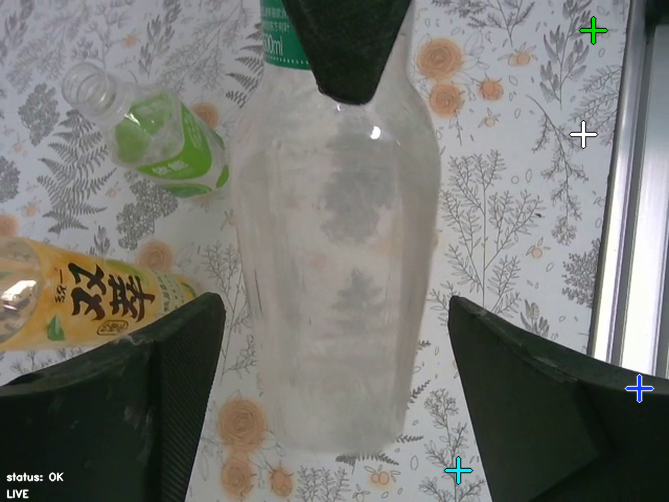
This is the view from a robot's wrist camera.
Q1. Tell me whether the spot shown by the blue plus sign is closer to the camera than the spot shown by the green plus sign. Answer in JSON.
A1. {"result": true}

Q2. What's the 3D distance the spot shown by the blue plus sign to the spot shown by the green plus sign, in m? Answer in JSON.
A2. {"result_m": 0.390}

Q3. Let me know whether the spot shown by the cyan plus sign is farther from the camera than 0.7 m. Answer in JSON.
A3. {"result": false}

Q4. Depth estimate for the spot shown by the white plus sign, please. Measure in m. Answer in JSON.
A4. {"result_m": 0.331}

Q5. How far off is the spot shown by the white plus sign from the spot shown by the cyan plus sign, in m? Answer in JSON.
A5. {"result_m": 0.284}

